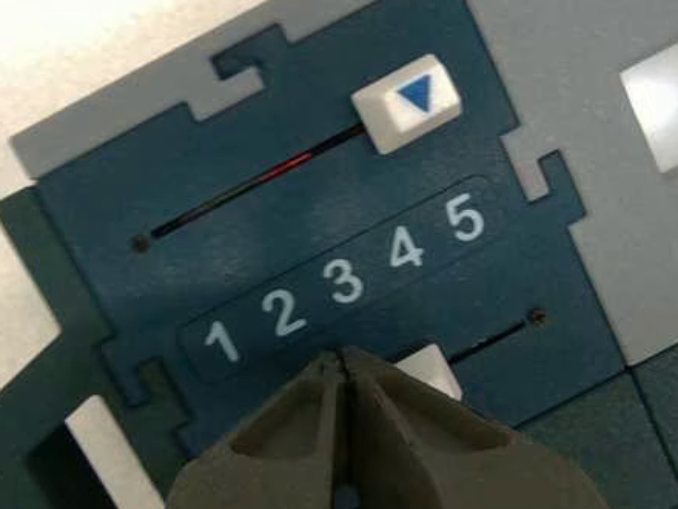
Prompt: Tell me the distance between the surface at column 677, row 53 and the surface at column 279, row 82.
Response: Around 0.087 m, point to point.

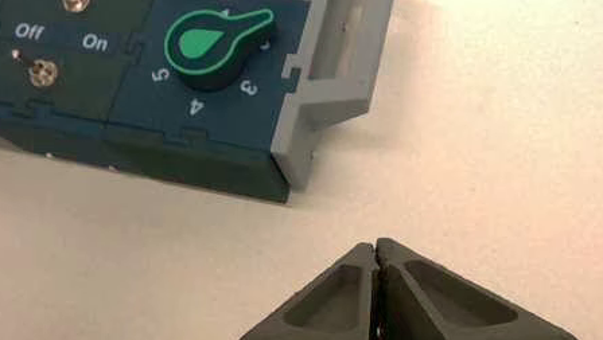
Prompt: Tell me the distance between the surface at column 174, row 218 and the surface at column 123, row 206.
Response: Around 0.039 m, point to point.

